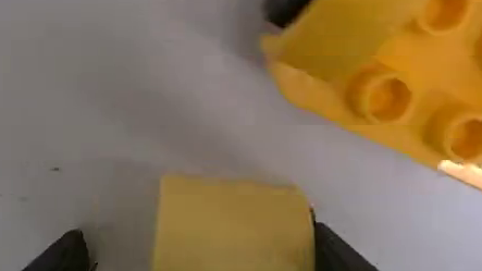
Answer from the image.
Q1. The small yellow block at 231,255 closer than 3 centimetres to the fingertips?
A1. Yes.

